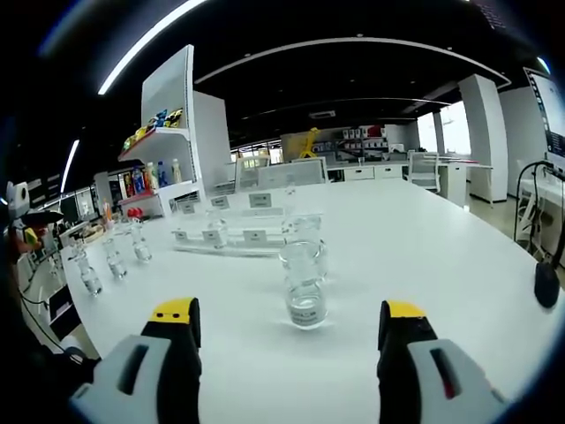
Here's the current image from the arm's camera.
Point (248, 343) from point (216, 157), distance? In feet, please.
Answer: about 11.7 feet
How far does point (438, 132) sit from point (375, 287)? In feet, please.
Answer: about 19.0 feet
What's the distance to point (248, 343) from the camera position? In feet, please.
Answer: about 0.5 feet
